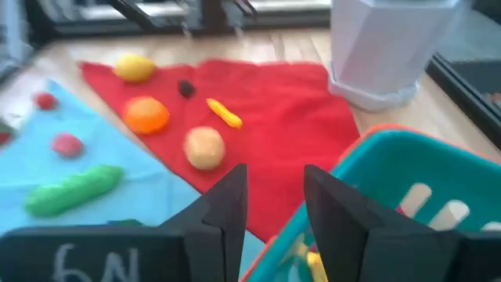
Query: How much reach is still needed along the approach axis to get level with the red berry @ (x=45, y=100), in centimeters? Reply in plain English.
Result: The red berry @ (x=45, y=100) lies ahead of the gripper tips, along the gripper axis, by 26.8 centimeters.
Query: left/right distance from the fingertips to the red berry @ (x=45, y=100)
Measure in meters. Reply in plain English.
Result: The off-center distance of the red berry @ (x=45, y=100) from the gripper centerline is 0.310 meters to the left.
